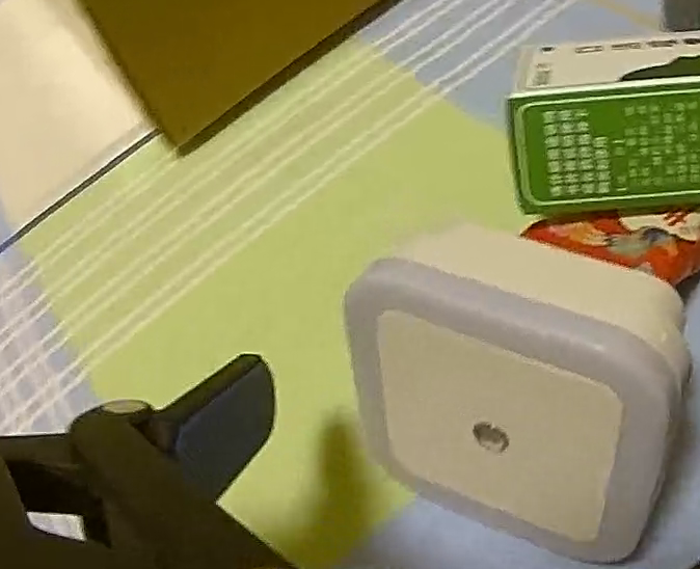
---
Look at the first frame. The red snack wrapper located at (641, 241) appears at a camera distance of 17.1 cm.
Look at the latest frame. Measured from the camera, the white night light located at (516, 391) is 13.1 cm away.
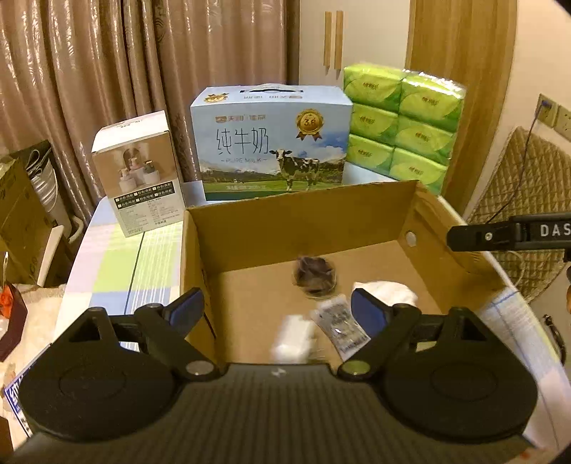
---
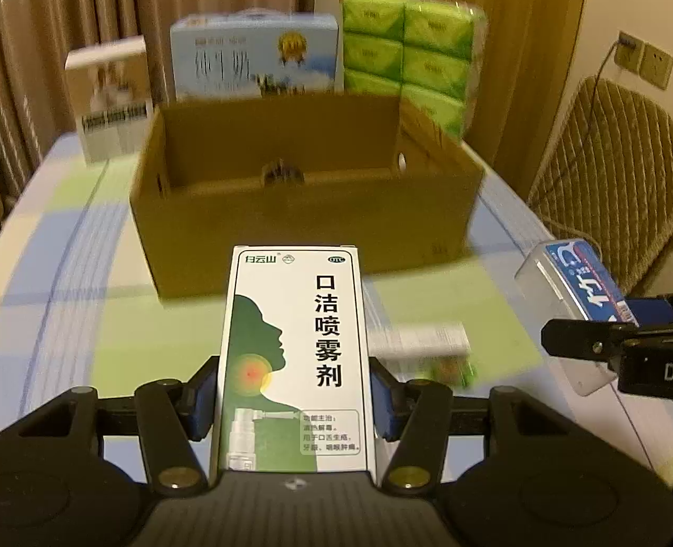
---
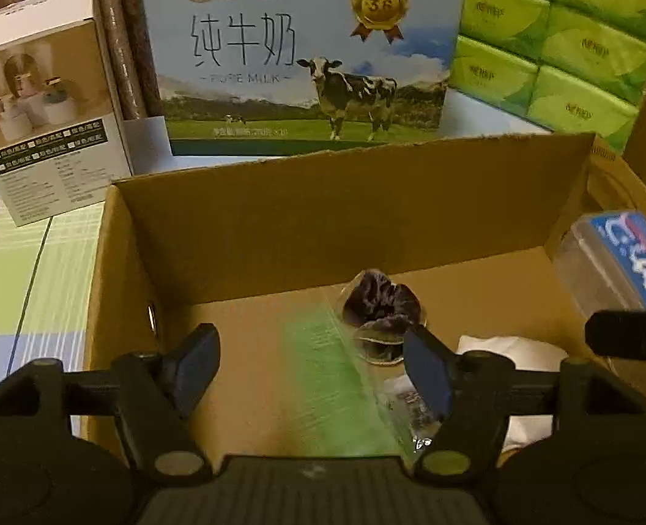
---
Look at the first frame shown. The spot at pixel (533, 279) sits 12.9 cm from the camera.
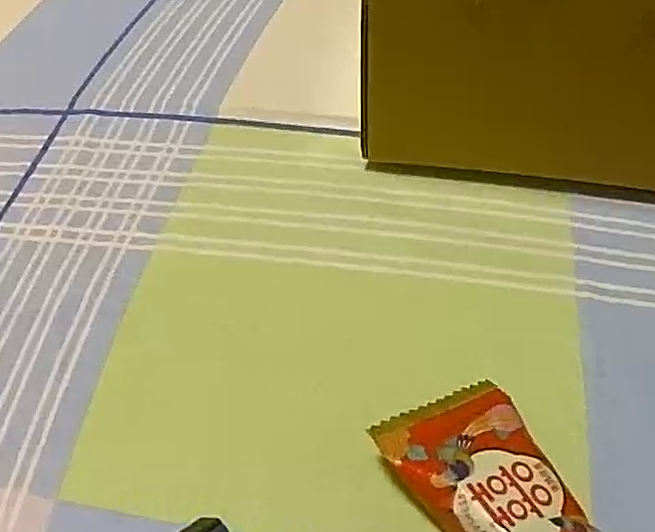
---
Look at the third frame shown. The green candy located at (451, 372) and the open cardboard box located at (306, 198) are 19.2 cm apart.
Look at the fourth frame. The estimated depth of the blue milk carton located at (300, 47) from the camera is 35.5 cm.
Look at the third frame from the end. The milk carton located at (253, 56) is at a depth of 54.8 cm.
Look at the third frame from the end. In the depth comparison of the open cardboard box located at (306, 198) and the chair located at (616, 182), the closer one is the open cardboard box.
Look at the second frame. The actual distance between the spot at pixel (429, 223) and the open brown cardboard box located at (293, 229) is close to 19.8 cm.
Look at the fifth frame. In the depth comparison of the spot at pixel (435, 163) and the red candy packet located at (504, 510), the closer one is the red candy packet located at (504, 510).
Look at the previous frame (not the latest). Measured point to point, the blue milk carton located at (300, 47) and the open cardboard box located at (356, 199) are 16.5 cm apart.
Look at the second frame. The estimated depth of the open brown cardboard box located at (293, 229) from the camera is 36.1 cm.
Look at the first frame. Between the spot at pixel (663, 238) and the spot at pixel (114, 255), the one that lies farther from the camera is the spot at pixel (114, 255).
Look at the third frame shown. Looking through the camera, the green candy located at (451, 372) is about 31.9 cm away.
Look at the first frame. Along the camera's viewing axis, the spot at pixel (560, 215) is 18.5 cm out.
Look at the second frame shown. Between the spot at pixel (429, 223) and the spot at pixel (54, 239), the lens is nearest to the spot at pixel (429, 223).
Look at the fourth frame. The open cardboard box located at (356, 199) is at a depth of 28.1 cm.
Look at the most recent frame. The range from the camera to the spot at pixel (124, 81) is 32.7 cm.
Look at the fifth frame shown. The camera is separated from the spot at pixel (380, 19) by 23.0 cm.
